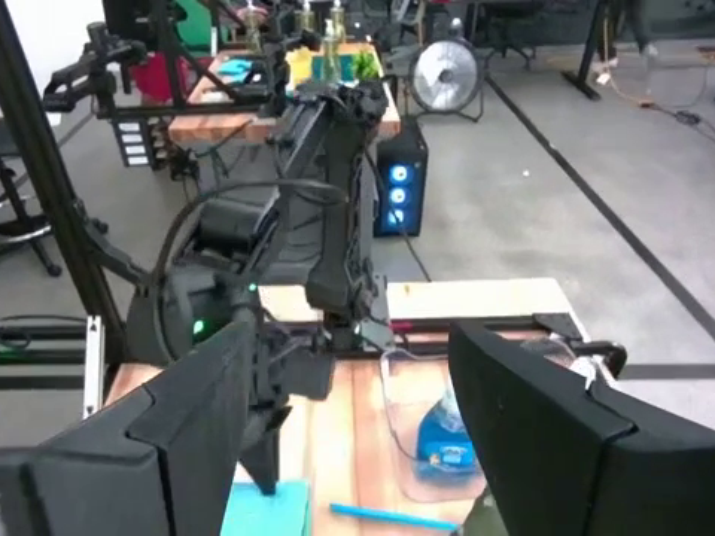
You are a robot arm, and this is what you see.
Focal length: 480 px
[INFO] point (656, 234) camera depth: 260 centimeters
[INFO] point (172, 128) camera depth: 159 centimeters
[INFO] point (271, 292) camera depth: 91 centimeters
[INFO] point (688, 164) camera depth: 325 centimeters
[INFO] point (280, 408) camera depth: 44 centimeters
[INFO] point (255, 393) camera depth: 41 centimeters
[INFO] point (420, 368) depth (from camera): 77 centimeters
